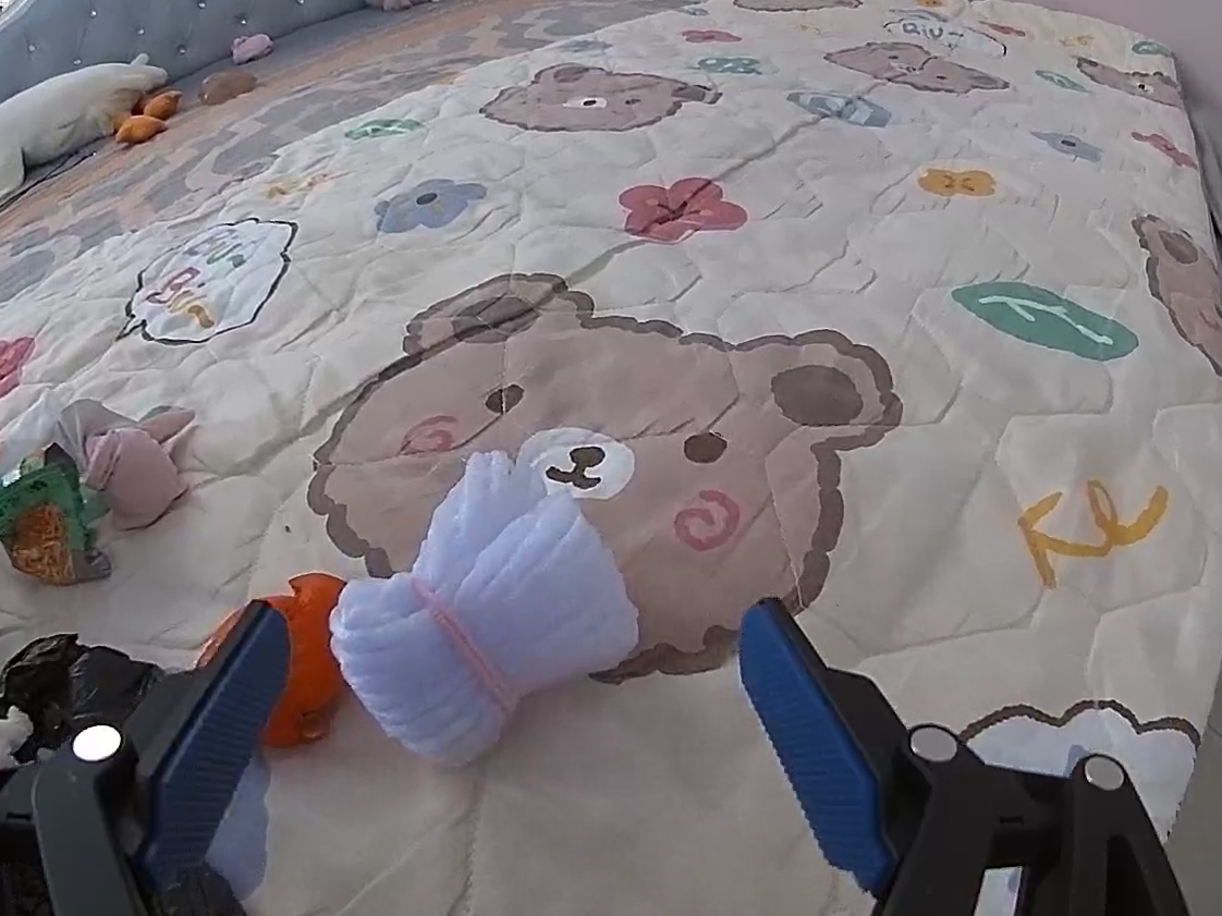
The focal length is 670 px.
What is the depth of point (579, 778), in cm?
16.7
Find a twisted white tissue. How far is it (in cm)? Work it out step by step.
Pixel: (511, 601)
Endpoints: (354, 691), (592, 527)
Span in pixels = sqrt((592 - 354)^2 + (691 - 527)^2) = 289 px
True span ≈ 7.4 cm
Depth = focal length * true span / span in pixels = 670 * 7.4 / 289 = 17.2 cm
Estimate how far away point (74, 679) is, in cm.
17.2
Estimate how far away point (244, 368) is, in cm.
35.1
